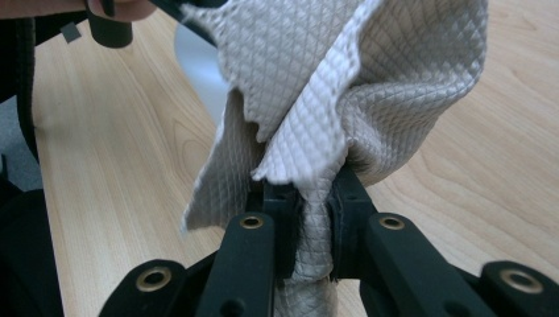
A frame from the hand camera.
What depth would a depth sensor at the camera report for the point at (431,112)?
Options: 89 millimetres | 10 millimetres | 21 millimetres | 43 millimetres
89 millimetres
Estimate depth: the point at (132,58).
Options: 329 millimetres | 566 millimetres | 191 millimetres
329 millimetres
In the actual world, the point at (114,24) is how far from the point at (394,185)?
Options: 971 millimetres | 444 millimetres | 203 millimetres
203 millimetres
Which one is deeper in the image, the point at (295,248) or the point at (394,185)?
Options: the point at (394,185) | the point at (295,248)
the point at (394,185)
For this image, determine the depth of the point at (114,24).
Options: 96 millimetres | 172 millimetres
172 millimetres
